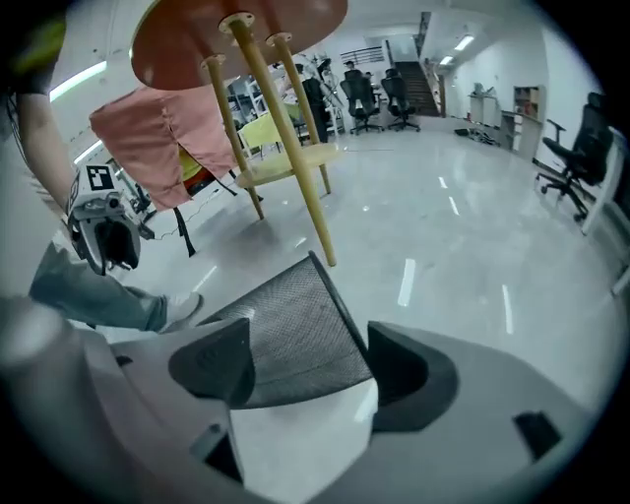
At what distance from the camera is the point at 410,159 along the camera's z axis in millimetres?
925

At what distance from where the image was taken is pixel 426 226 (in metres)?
0.446

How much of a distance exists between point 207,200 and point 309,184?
5.597 ft

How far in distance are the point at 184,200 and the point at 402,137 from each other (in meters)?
2.587

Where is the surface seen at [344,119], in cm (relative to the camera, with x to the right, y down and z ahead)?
(75.8, -279.5, 248.2)

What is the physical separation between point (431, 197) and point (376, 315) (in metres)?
0.623

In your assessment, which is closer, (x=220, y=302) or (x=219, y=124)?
(x=220, y=302)

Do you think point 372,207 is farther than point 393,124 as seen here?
No

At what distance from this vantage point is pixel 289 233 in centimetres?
62.3

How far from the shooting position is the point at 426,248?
0.390 m

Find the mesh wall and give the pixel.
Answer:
[294,331]

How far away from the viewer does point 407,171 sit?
78.5 centimetres

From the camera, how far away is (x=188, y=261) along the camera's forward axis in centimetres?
70.8

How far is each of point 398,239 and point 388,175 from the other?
0.588m

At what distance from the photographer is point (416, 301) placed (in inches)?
11.93

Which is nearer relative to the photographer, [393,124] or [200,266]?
[200,266]

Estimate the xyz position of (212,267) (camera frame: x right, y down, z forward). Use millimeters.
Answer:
(-439, 71, 610)

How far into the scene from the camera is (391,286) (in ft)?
1.146
